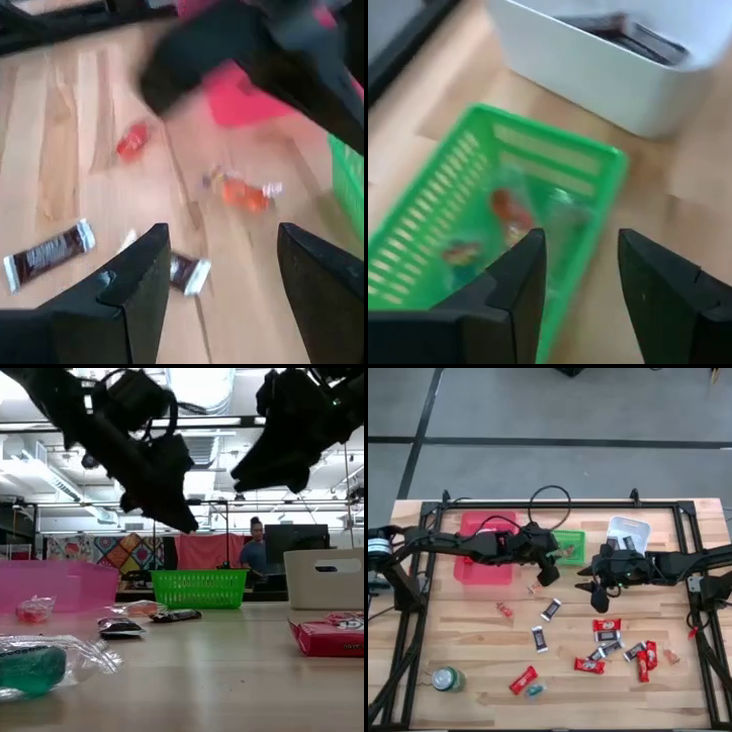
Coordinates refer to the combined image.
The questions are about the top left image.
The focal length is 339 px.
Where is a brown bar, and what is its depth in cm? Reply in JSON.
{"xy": [50, 253], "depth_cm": 28.5}
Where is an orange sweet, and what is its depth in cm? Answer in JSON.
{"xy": [244, 191], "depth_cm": 30.5}
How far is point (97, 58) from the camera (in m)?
0.47
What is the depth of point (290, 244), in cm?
9.5
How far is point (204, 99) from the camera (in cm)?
39.3
